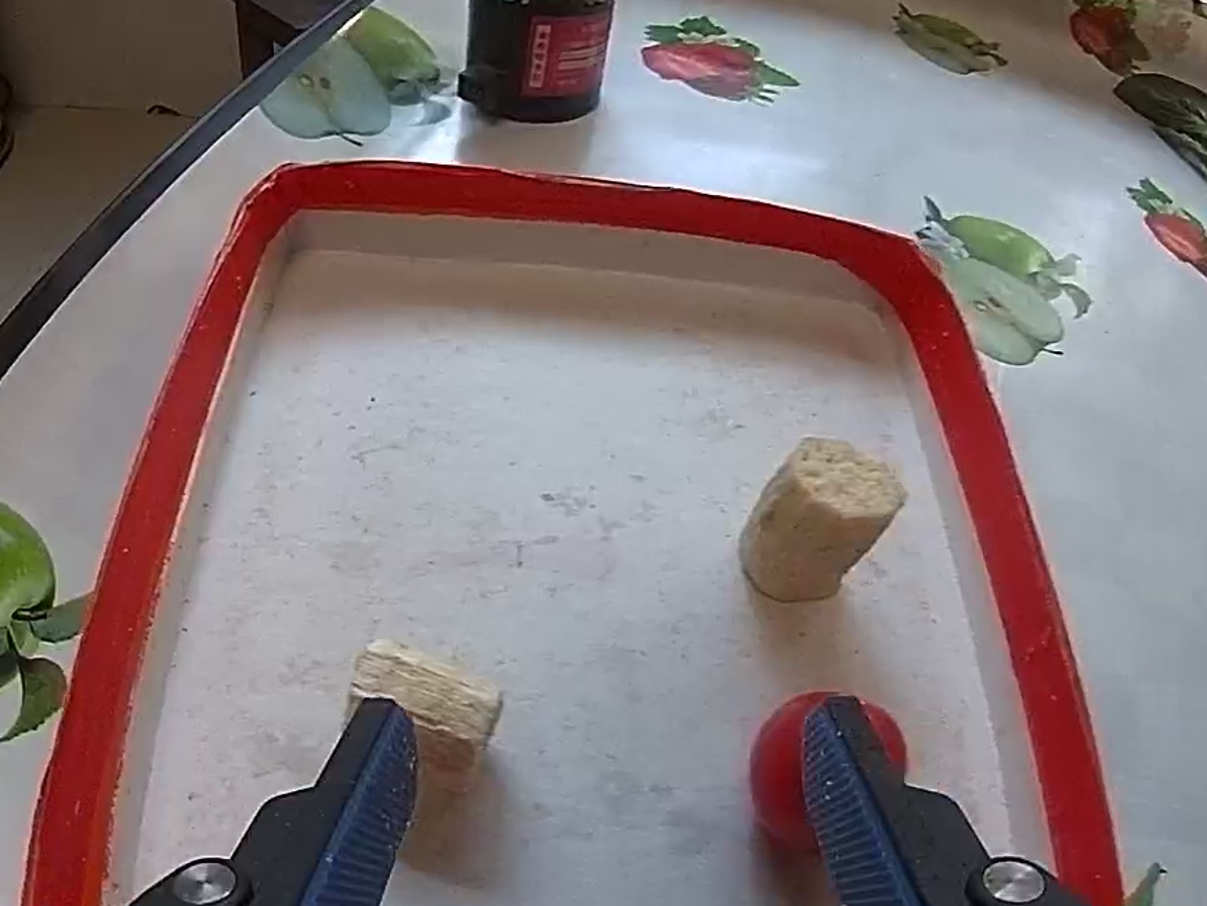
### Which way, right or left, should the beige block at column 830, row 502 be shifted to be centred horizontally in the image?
left

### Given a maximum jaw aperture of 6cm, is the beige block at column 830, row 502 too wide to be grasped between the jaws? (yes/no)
no

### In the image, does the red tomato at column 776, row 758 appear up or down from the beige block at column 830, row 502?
down

